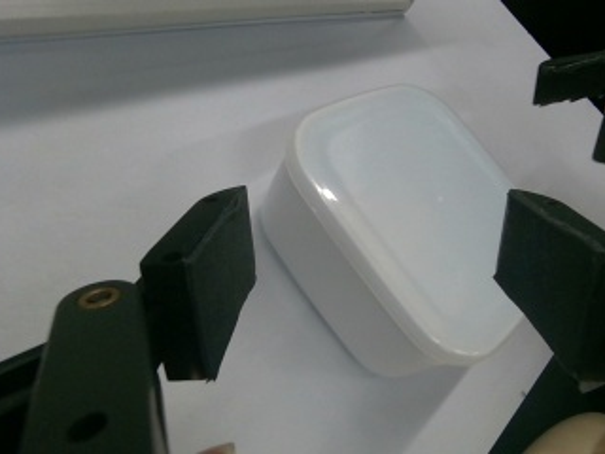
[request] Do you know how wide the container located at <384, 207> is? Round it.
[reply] 0.12 m
